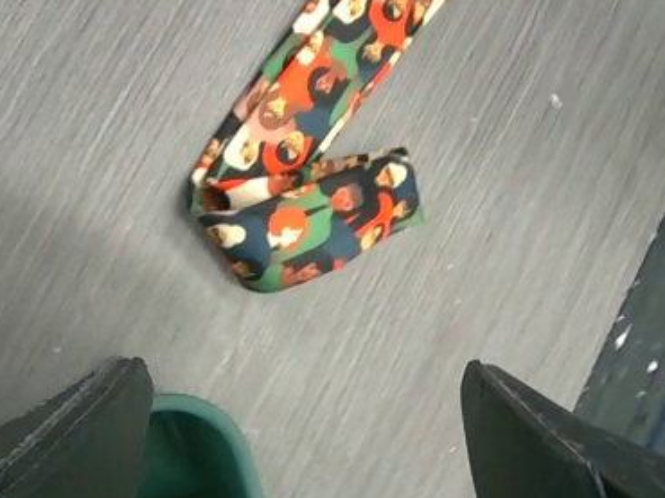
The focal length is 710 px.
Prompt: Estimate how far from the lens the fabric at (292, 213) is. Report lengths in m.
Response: 0.299 m

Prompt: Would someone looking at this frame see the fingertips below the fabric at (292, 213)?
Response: yes

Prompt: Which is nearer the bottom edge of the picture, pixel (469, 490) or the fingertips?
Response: pixel (469, 490)

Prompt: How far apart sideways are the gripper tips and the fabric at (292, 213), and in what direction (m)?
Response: left 0.007 m

